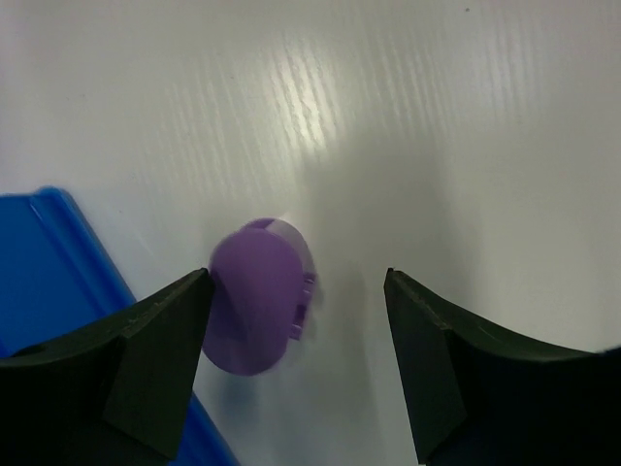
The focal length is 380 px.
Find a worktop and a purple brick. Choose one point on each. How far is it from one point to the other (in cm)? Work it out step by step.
Worktop: pixel (466, 116), depth: about 16.3 cm
Purple brick: pixel (254, 311), depth: about 15.2 cm
Gap in the image plane: about 12.0 cm
Depth gap = 16.3 - 15.2 = 1.1 cm
Straight-line distance = sqrt(gap in the image plane^2 + depth gap^2) = sqrt(12.0^2 + 1.1^2) = 12.1 cm
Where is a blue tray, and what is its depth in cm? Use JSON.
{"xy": [49, 282], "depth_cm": 15.7}
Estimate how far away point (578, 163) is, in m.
0.16
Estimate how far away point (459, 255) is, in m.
0.17
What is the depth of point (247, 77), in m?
0.17
